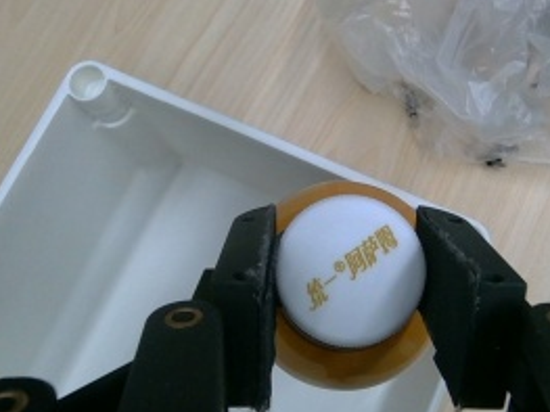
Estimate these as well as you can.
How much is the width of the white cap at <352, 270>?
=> 2.9 cm
